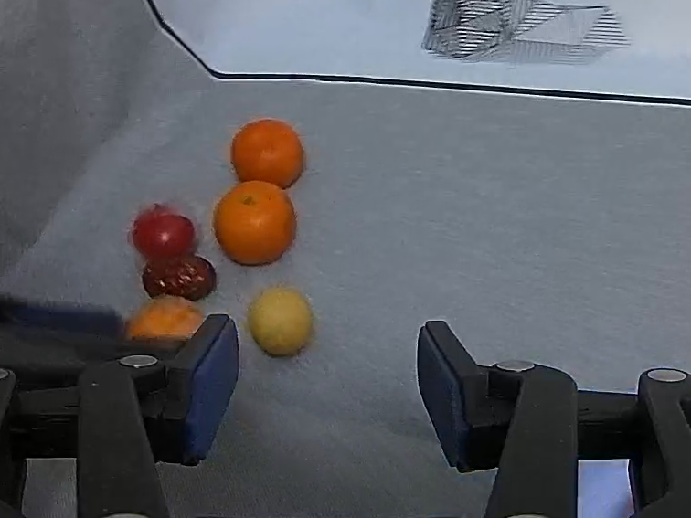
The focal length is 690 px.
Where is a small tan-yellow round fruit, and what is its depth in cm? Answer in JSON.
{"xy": [281, 322], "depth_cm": 25.8}
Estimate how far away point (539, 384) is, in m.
0.092
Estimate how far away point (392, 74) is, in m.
0.398
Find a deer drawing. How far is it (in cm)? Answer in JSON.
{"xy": [479, 21], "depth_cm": 40.7}
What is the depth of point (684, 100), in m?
0.323
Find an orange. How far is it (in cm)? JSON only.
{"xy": [255, 215], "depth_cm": 29.6}
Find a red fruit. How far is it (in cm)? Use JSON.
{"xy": [159, 231], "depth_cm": 30.7}
